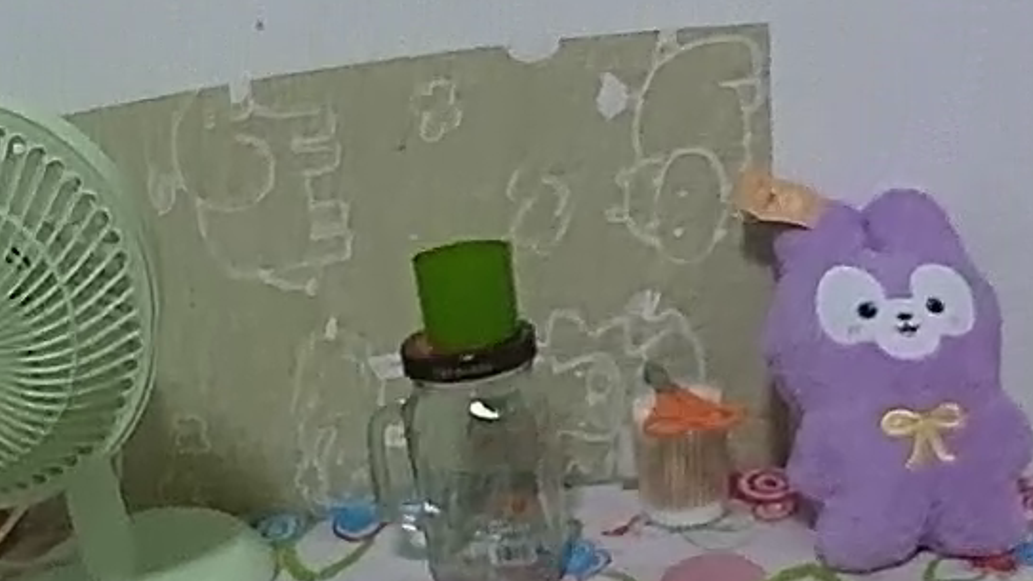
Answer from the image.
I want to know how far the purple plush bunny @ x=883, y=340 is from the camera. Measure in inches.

approx. 24.3 inches

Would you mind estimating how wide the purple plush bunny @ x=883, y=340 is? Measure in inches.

approx. 4.6 inches

